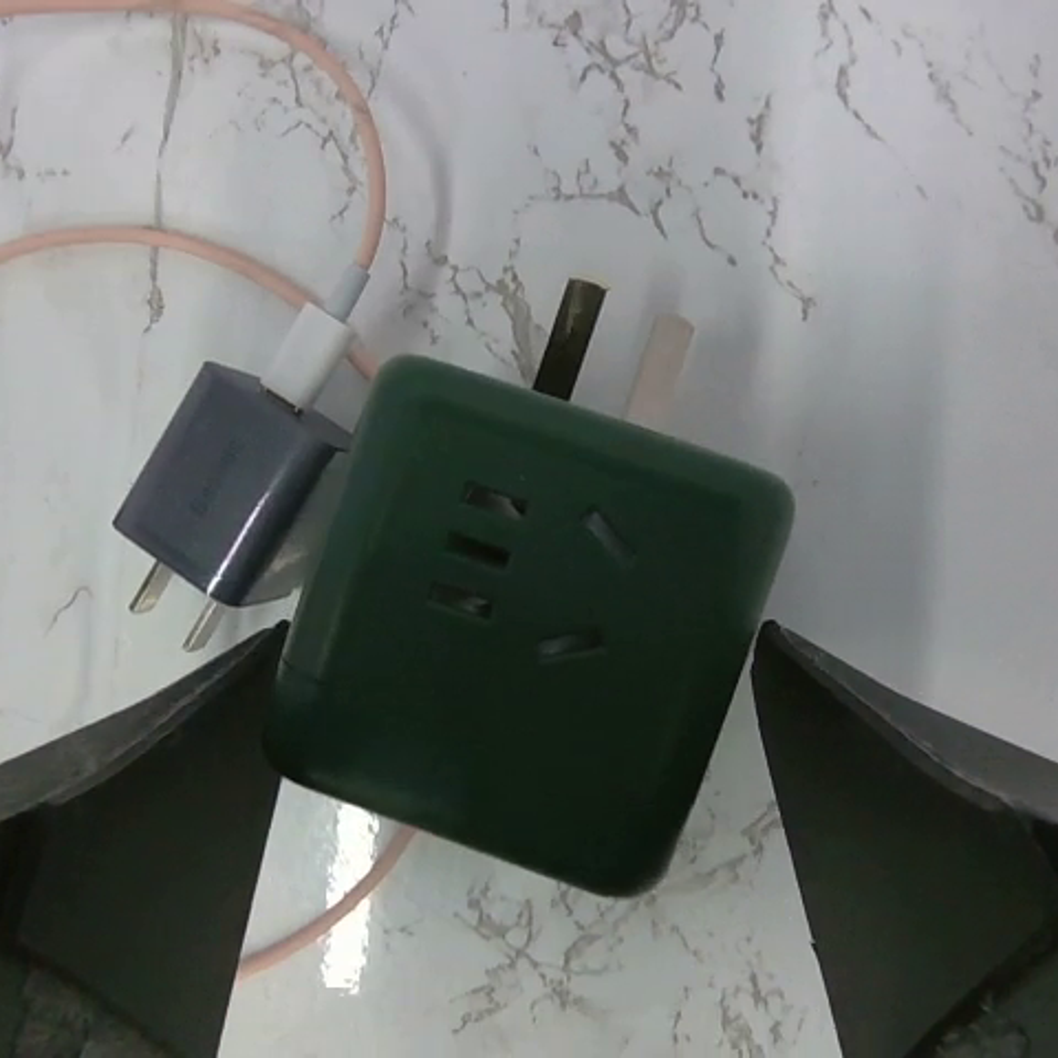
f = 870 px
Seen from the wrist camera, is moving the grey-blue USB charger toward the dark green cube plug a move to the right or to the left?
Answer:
Right
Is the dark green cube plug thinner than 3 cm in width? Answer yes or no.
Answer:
No
